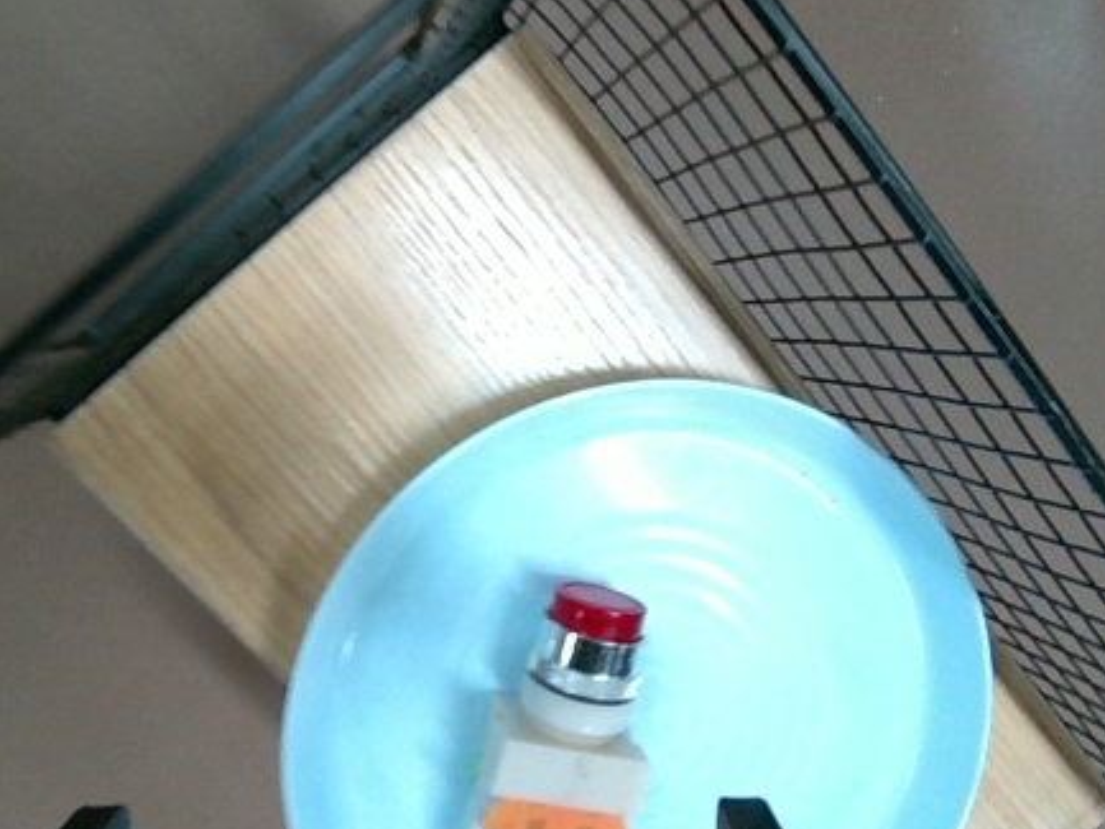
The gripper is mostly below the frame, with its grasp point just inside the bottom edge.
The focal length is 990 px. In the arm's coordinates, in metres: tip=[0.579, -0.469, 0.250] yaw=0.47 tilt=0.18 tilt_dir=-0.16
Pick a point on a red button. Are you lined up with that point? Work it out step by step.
Red button: at (595, 610)
Spot straight below the gripper: (401, 639)
Gap right in the image ≈ 0.045 m
Gap up in the image ≈ 0.010 m
Image right, in the arm's axes = (cos(yaw), sin(yaw)) = (cos(0.47), sin(0.47)) = (0.892, 0.453)
Image up, in the arm's axes = (-sin(yaw), cos(yaw)) = (-0.453, 0.892)
Move = gap right · image right + gap up · image up = 0.045 · (0.892, 0.453) + 0.010 · (-0.453, 0.892) = (0.036, 0.029) m
Goal = tip + move = (0.579, -0.469) + (0.036, 0.029) = (0.615, -0.440) m
Distance to move = √(0.036² + 0.029²) = 0.046 m
Lined up (within 0.02 m)? 0.046 ≥ 0.02, so no
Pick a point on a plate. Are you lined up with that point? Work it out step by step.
Plate: at (817, 649)
Spot straight below the gripper: (401, 639)
Gap right in the image ≈ 0.111 m
Gap up in the image ≈ -0.014 m
Image right, in the arm's axes = (cos(yaw), sin(yaw)) = (cos(0.47), sin(0.47)) = (0.892, 0.453)
Image up, in the arm's axes = (-sin(yaw), cos(yaw)) = (-0.453, 0.892)
Move = gap right · image right + gap up · image up = 0.111 · (0.892, 0.453) + (-0.014) · (-0.453, 0.892) = (0.105, 0.038) m
Goal = tip + move = (0.579, -0.469) + (0.105, 0.038) = (0.684, -0.431) m
Distance to move = √(0.105² + 0.038²) = 0.112 m
Lined up (within 0.02 m)? 0.112 ≥ 0.02, so no
